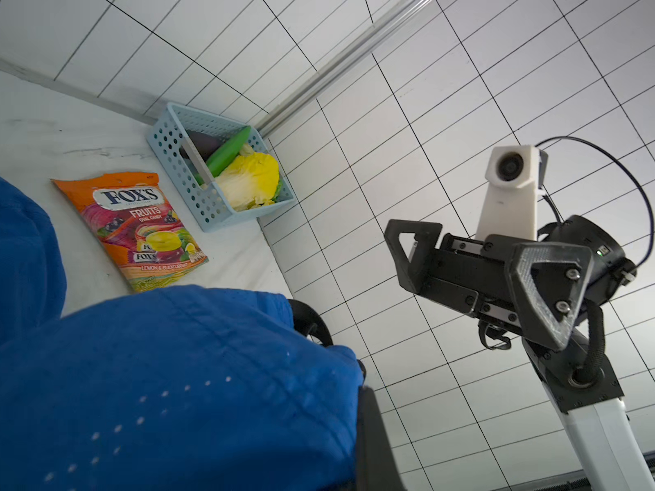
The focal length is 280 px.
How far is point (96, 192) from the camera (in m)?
0.351
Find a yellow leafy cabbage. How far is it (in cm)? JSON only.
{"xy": [250, 178], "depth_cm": 57.7}
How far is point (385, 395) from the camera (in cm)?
69.5
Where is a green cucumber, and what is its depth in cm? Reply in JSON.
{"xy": [229, 150], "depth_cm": 60.7}
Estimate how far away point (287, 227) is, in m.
0.762
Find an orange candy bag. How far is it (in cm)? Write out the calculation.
Position in the image: (139, 225)
Endpoints: (100, 242), (164, 195)
Apparent size = sqrt((164 - 100)^2 + (242 - 195)^2) = 79 px
Actual size ≈ 11.6 cm
Distance from the camera = focal length * actual size / apparent size = 280 * 11.6 / 79 = 41.1 cm
